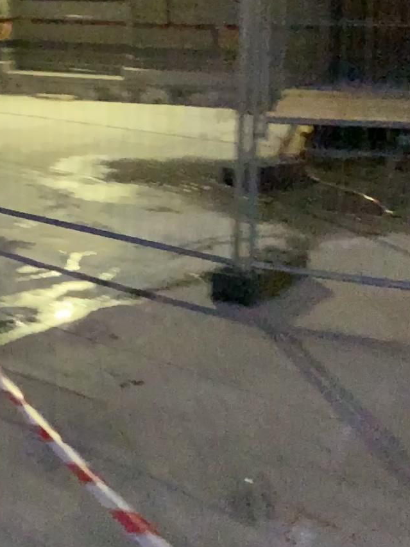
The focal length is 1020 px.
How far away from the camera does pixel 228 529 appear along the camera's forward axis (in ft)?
9.76

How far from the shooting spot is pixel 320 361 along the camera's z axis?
14.0 feet

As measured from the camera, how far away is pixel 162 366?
4.18m

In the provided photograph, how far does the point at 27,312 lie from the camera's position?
4.78m

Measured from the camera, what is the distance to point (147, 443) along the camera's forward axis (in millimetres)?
3504

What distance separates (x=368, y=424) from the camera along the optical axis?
12.1ft
